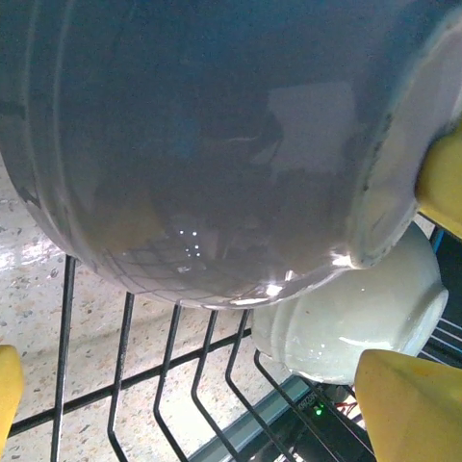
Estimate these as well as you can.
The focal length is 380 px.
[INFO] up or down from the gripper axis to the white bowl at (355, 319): Down.
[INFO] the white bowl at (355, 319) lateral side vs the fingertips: Right.
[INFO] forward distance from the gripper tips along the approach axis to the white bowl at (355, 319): 7 cm.
